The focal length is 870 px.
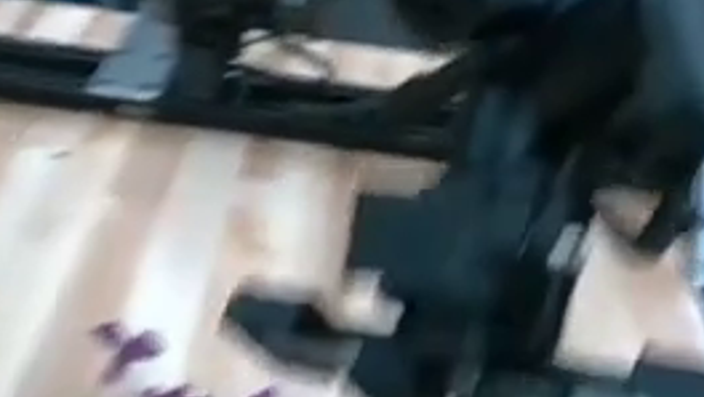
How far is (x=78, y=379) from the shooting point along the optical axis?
1.468 feet

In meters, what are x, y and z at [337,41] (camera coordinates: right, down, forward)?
(-0.016, -0.141, 0.806)

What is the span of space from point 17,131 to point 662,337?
0.475 m

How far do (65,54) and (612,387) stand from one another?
0.574 meters

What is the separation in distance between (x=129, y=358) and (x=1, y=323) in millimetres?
80

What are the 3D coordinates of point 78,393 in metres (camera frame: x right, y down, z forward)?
(-0.145, 0.103, 0.439)

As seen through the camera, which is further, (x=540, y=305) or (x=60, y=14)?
(x=60, y=14)

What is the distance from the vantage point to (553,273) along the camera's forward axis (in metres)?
0.262

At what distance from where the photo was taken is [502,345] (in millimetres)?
274

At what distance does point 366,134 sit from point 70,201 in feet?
0.759

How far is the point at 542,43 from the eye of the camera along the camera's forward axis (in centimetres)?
30.4

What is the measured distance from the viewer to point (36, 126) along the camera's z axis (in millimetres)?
647

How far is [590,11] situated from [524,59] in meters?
0.030

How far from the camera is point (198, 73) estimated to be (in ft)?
2.163

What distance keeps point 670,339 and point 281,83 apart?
0.349 metres

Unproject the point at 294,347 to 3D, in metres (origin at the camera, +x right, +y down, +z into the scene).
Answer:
(-0.021, 0.055, 0.311)

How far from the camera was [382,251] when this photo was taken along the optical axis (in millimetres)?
267

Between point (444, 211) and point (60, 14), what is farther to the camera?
point (60, 14)

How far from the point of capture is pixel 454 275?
0.256 meters

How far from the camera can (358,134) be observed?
679 millimetres
